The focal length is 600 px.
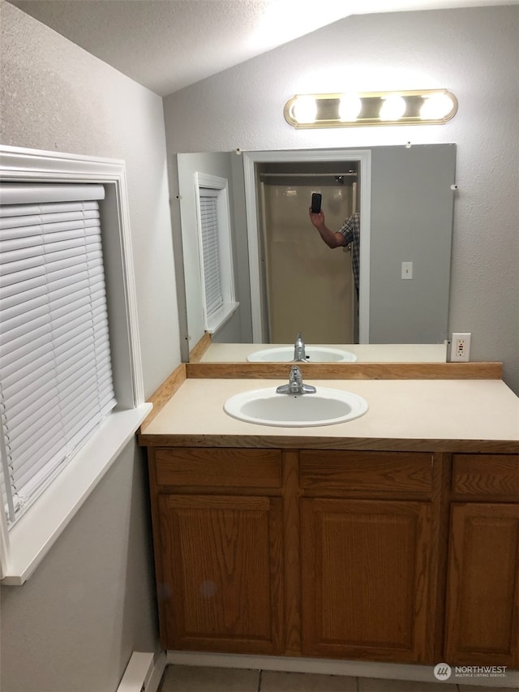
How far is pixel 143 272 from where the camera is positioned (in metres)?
1.96

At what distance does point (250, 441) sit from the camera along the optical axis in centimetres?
182

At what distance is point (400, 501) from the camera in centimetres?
184

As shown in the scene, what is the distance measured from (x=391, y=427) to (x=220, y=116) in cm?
129

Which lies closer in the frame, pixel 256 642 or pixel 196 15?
pixel 196 15

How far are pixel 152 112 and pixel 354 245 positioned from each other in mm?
867

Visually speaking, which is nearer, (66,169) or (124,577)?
(66,169)

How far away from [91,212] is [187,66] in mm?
650

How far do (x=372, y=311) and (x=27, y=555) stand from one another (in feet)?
5.21

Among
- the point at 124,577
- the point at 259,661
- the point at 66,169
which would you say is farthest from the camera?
the point at 259,661

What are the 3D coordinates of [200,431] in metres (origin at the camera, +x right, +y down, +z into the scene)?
(-0.18, 0.26, 1.86)

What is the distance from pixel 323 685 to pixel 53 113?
6.21ft

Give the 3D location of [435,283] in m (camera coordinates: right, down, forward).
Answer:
(0.66, -0.23, 2.28)

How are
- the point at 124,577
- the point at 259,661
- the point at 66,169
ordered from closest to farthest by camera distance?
the point at 66,169 < the point at 124,577 < the point at 259,661

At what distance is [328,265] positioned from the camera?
232cm

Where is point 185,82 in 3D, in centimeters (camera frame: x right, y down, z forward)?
(-26, -94, 215)

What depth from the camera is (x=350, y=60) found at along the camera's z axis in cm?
214

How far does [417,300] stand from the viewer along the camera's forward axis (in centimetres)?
230

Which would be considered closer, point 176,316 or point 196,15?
point 196,15

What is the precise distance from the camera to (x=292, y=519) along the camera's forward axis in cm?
190

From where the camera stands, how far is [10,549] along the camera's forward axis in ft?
3.67

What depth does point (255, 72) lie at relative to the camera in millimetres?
2193

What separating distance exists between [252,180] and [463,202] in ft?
2.56
